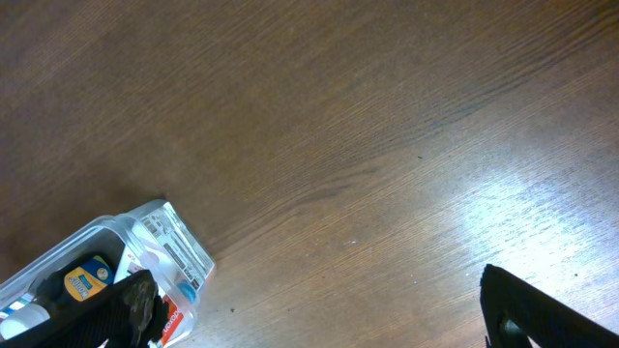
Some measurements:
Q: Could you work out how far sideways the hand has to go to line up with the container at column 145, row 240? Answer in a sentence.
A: Centering the tool tip on the container at column 145, row 240 calls for a sideways translation of 5.8 in left.
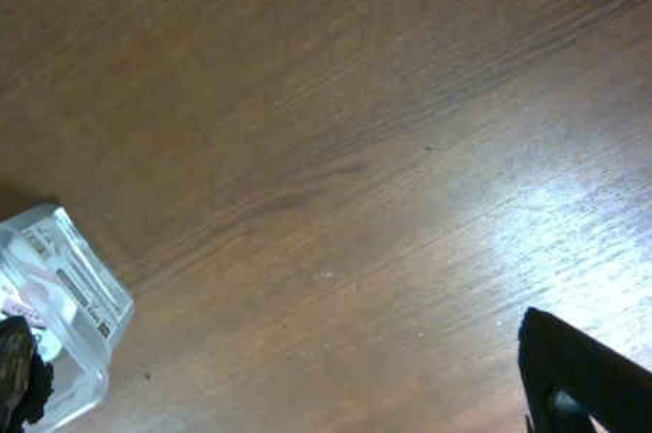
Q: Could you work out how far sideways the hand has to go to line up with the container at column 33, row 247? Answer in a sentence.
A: Centering the tool tip on the container at column 33, row 247 calls for a sideways translation of 5.7 in left.
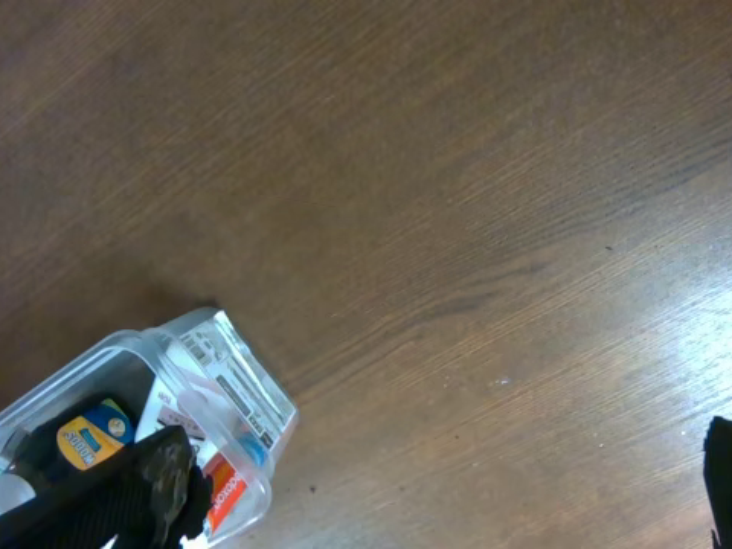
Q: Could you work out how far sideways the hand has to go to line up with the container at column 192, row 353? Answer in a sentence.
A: Centering the tool tip on the container at column 192, row 353 calls for a sideways translation of 5.7 in left.
